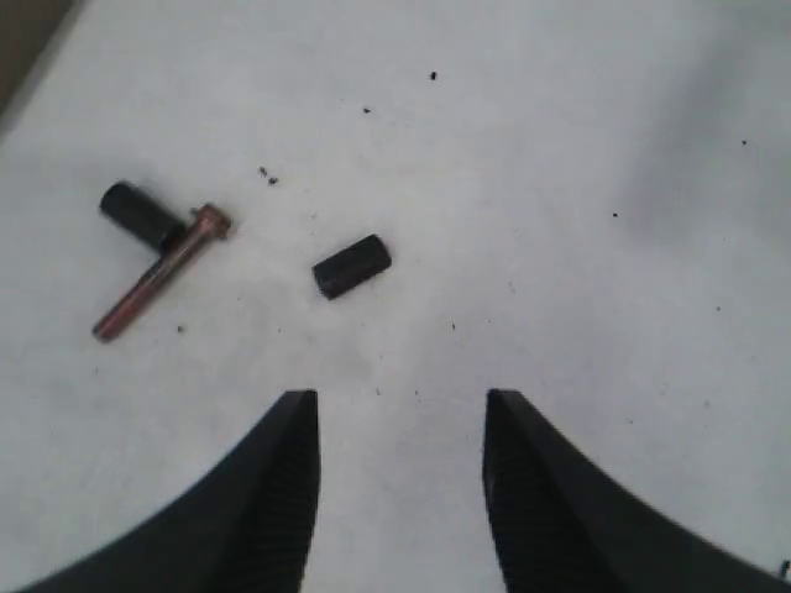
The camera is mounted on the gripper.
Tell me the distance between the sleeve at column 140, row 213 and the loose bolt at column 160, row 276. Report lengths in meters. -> 0.029
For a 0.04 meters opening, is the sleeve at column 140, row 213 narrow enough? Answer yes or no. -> yes
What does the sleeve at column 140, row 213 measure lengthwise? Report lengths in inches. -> 1.4
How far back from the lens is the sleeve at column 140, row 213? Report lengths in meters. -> 0.266
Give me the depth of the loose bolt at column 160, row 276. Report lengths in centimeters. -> 26.3
